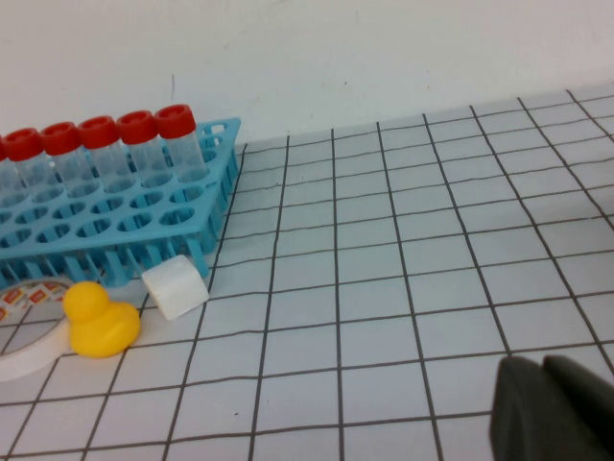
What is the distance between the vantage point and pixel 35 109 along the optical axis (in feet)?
1.710

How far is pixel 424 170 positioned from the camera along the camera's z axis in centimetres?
44.1

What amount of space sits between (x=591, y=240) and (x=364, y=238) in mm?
135

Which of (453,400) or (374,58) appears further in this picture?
(374,58)

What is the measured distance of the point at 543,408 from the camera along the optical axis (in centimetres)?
9.0

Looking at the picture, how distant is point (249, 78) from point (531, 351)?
0.330 metres

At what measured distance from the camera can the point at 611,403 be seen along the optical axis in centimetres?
9.0

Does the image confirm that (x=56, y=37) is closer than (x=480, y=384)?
No

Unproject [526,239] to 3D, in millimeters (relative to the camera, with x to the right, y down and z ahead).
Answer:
(138, 1, 354)

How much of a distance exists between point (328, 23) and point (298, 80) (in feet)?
0.174

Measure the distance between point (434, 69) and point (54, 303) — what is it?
1.152 feet

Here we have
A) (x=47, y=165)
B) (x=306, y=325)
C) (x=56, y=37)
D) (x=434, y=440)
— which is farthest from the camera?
(x=56, y=37)

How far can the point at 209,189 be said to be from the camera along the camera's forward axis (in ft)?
1.268

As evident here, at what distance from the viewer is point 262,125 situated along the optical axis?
52.6 centimetres

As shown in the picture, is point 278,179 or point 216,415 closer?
point 216,415

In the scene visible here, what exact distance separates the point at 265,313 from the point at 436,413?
116 mm

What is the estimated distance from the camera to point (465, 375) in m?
0.279

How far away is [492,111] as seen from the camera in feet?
1.632

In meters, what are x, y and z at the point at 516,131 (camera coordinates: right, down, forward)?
(0.173, -0.085, 0.465)

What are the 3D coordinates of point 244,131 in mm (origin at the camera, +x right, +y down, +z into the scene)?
(-51, -98, 529)

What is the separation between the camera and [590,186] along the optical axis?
38.7 cm

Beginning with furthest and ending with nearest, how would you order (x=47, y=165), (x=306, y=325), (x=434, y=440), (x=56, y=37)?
(x=56, y=37), (x=47, y=165), (x=306, y=325), (x=434, y=440)

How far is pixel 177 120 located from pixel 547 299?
0.245 metres
